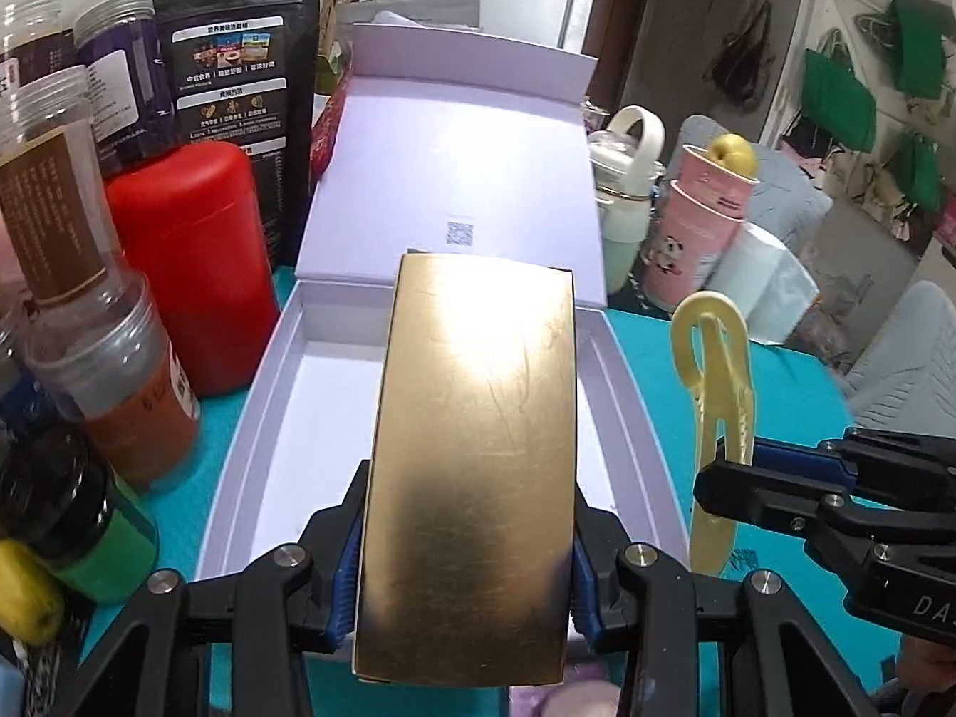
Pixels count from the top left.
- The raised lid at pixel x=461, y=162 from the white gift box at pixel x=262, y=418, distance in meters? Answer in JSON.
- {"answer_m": 0.241}
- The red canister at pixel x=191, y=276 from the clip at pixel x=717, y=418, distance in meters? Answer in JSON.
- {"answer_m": 0.255}
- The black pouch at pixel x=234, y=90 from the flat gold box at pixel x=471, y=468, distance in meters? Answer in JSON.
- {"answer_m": 0.320}
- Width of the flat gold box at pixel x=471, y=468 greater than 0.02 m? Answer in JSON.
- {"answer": true}
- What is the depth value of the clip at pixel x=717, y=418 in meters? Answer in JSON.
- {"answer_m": 0.116}
